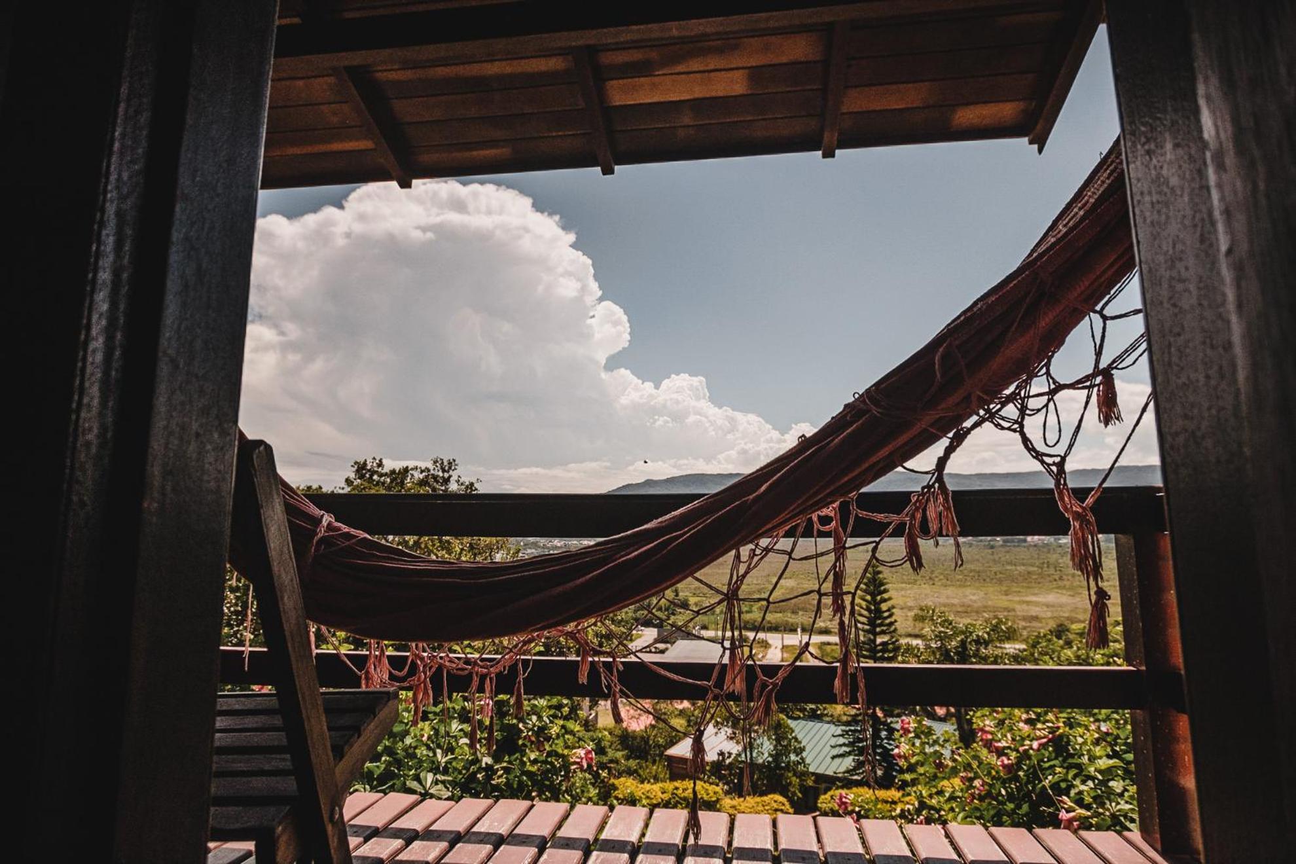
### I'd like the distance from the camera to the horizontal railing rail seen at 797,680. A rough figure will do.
Roughly 6 ft

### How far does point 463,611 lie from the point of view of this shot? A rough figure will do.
Roughly 6 ft

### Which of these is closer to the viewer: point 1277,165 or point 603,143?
Point 1277,165

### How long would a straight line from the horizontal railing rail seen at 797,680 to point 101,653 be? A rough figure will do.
Roughly 5 ft

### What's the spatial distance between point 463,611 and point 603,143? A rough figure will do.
Roughly 4 ft

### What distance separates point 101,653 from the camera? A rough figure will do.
Roughly 5 ft

